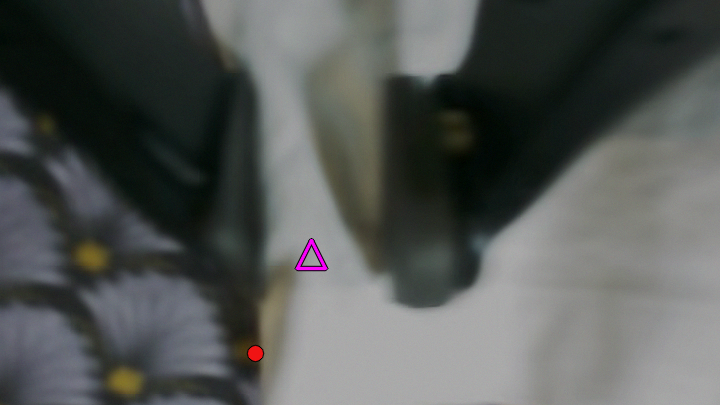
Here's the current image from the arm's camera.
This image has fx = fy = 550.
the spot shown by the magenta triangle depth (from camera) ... 10.2 cm
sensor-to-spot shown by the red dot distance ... 11.5 cm
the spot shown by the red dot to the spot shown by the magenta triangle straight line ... 2.9 cm
